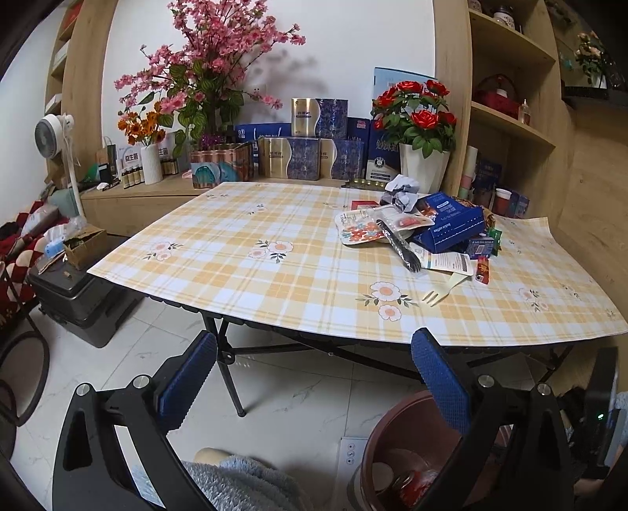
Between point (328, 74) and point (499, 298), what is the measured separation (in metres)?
1.042

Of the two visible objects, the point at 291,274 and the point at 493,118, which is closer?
the point at 291,274

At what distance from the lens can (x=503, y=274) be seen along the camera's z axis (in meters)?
0.328

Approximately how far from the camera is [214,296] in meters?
0.263

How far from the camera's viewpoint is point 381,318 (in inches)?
9.70

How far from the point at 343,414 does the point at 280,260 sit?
514mm

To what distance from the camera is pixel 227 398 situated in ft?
1.967

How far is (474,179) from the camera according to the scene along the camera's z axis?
2.645 feet

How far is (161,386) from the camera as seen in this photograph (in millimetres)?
62

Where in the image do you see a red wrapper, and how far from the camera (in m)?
[482, 271], 0.317 m

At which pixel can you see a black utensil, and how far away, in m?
[400, 247], 0.340 m

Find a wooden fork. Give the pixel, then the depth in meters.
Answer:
[442, 291], 0.287 meters

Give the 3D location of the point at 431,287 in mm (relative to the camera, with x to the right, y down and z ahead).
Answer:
(161, 35, 295)

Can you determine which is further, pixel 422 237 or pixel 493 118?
pixel 493 118

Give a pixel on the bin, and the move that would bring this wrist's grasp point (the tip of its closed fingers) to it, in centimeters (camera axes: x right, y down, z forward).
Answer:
[392,416], offset (11.4, 18.6, 14.9)

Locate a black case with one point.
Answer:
(79, 298)

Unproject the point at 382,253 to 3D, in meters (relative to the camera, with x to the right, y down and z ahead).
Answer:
(0.109, -0.013, 0.368)

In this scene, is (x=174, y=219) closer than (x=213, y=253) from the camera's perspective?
No

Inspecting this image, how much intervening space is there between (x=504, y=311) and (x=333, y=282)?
0.809 feet

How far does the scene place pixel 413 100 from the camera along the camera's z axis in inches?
20.69

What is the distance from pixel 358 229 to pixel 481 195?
0.635m

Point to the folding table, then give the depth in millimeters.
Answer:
(275, 275), 306 millimeters

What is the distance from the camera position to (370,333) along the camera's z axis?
0.228m
